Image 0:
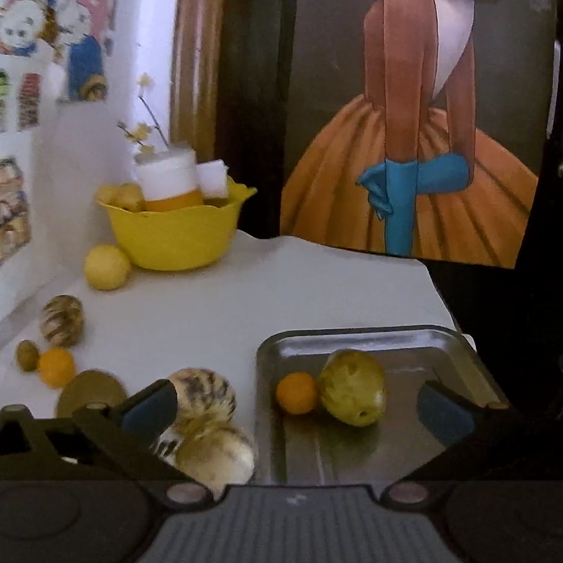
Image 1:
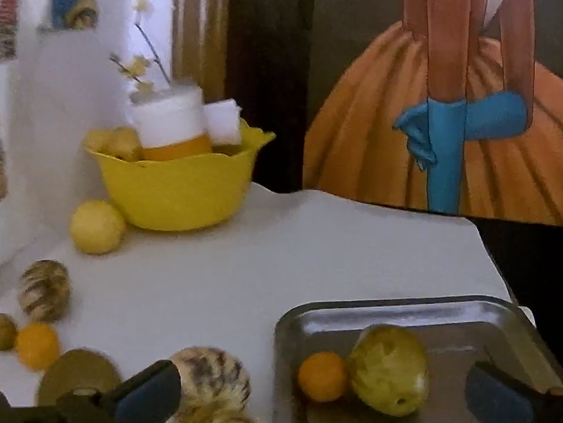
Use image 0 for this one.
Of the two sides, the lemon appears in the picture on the left.
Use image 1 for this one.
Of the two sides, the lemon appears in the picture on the left.
